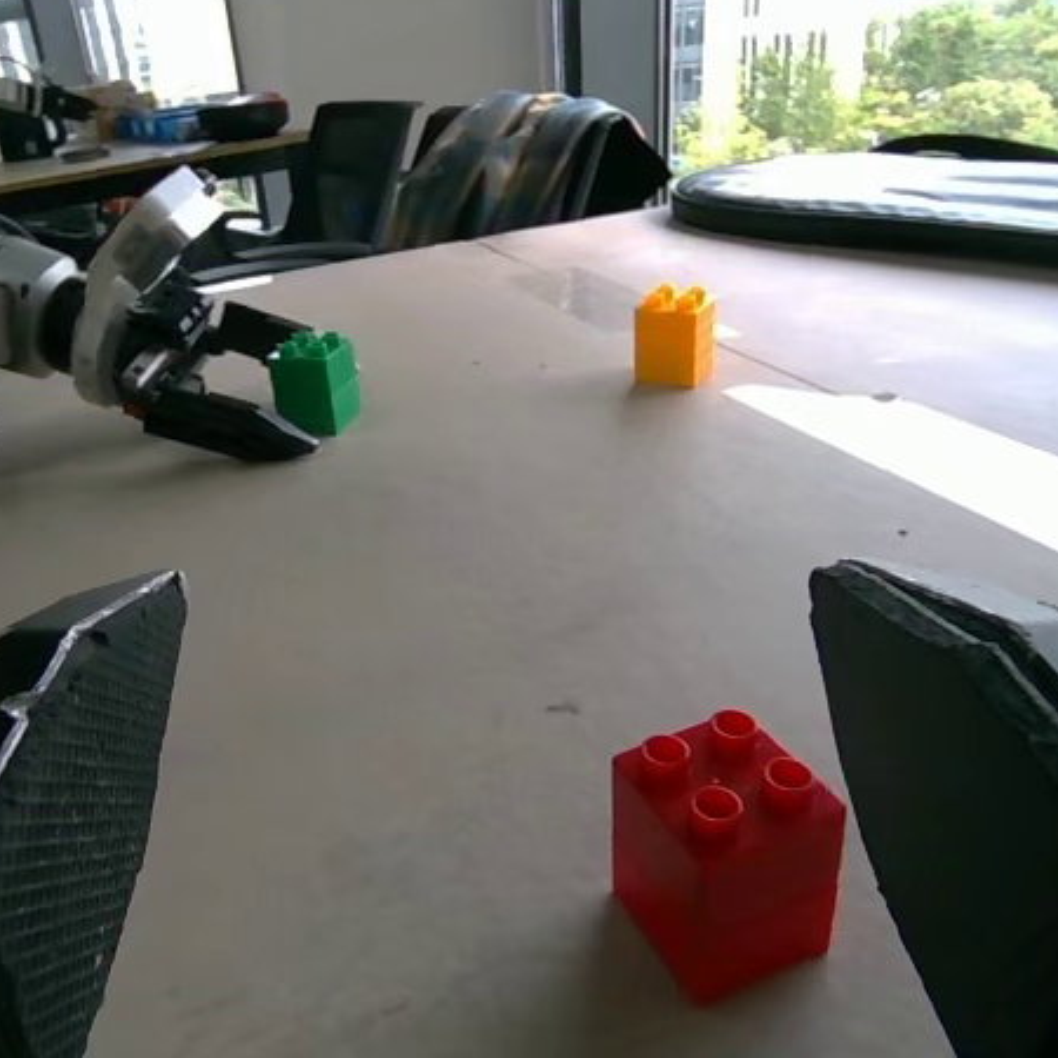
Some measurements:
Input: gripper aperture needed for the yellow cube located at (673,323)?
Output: 3.6 centimeters
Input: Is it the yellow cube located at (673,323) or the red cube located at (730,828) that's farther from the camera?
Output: the yellow cube
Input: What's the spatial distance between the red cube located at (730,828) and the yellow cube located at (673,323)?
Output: 30.8 centimeters
